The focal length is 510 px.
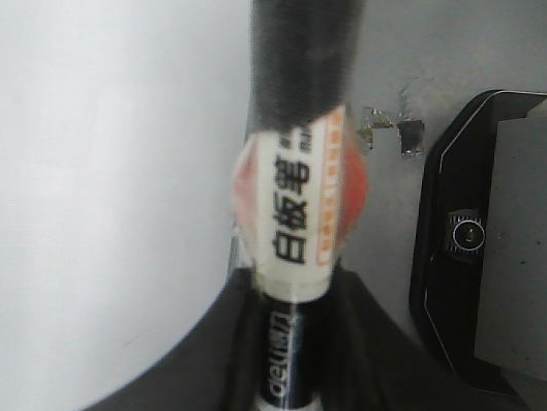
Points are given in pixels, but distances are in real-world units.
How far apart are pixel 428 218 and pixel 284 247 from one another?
891 mm

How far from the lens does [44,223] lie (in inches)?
10.82

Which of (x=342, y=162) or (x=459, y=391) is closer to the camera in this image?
(x=459, y=391)

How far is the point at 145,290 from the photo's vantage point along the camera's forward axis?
0.324m

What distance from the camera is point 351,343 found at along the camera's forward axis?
8.9 cm

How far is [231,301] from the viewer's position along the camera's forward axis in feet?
0.345

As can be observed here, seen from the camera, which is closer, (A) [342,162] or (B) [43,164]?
(A) [342,162]

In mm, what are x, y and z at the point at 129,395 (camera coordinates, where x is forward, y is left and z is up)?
(73, 20, -26)

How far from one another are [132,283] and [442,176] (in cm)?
72.6

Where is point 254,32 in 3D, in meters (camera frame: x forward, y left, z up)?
(0.087, 0.003, 0.030)

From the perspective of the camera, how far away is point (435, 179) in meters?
0.930

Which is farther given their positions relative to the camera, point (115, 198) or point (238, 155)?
point (238, 155)

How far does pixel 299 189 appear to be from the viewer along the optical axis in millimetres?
93

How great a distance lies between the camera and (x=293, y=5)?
0.080 meters

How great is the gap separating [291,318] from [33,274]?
21.1 cm

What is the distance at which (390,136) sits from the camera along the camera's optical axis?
3.403 feet

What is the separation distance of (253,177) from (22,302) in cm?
21.8

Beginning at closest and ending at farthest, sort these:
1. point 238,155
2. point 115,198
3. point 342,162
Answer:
1. point 342,162
2. point 115,198
3. point 238,155

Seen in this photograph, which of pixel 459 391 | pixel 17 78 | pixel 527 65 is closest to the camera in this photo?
pixel 459 391

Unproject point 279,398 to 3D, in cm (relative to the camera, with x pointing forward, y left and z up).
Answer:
(11.3, -0.1, -4.2)

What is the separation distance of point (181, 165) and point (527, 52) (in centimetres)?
93.7

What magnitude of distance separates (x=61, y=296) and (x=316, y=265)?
0.225 m

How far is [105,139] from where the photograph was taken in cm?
29.6
